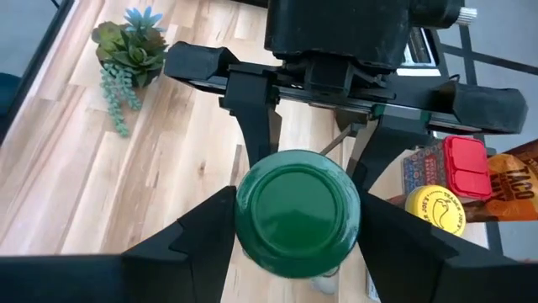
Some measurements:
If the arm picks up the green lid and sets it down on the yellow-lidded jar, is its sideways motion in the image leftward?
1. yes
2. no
2. no
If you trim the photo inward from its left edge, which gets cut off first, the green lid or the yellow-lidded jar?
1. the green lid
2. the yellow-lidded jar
1. the green lid
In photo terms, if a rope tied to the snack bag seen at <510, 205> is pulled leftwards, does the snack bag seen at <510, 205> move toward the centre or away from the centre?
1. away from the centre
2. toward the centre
2. toward the centre
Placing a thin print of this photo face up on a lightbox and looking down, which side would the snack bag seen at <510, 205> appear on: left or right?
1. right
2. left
1. right
